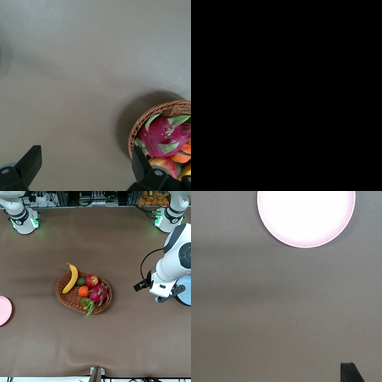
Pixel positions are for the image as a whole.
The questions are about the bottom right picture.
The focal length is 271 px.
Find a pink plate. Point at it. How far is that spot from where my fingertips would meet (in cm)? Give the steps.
Where the fingertips would meet: at (261, 368), depth ≈ 16.4 cm
Pink plate: at (306, 197), depth ≈ 55.4 cm
Forward = object depth − fingertip depth = 55.4 − 16.4 = 39.0 cm
Right of the fingertips ≈ 6.7 cm
Down from the fingertips ≈ -20.9 cm
Distance = √(forward² + right² + down²) = √(39.0² + 6.7² + (-20.9)²) = 44.8 cm
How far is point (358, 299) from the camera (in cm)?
60.6
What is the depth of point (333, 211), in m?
0.556
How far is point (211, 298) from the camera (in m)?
0.624
